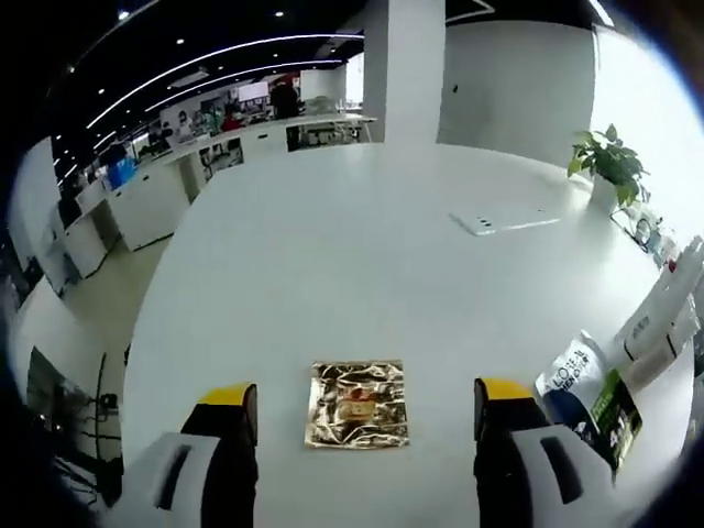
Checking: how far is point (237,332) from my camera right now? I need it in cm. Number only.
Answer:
16.5
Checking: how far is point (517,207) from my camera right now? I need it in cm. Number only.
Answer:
35.7
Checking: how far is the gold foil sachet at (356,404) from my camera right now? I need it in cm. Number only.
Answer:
13.0
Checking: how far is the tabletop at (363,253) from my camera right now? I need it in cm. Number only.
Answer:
24.0
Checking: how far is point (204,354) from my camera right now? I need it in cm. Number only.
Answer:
14.7
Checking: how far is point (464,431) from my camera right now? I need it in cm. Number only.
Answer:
11.4
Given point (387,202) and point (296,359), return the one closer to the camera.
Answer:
point (296,359)
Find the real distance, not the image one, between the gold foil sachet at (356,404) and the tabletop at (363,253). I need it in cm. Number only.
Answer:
15.2
